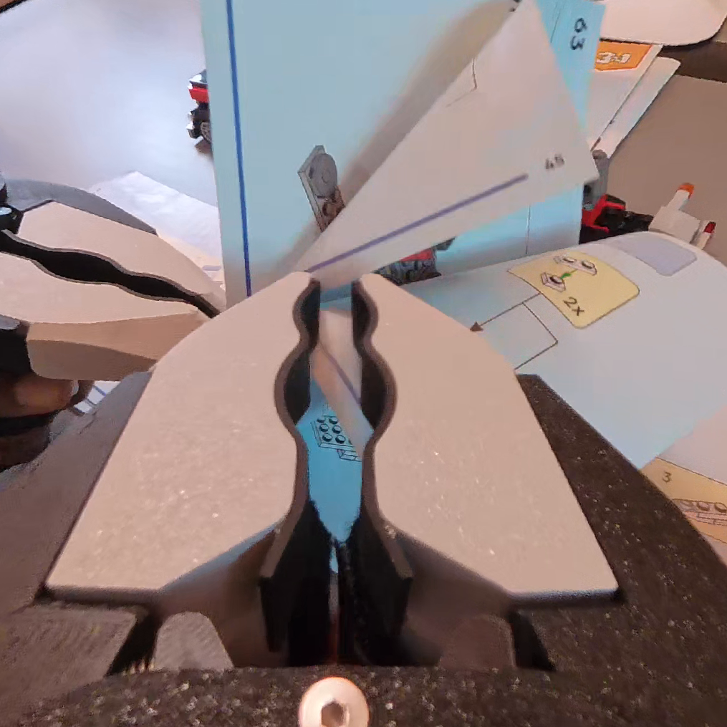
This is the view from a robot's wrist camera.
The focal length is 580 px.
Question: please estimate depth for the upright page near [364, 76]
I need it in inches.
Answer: About 4.6 in.

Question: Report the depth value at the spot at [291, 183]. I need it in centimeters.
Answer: About 12.8 cm.

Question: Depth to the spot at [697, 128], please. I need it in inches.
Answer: About 12.4 in.

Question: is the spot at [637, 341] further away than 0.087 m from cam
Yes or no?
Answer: Yes.

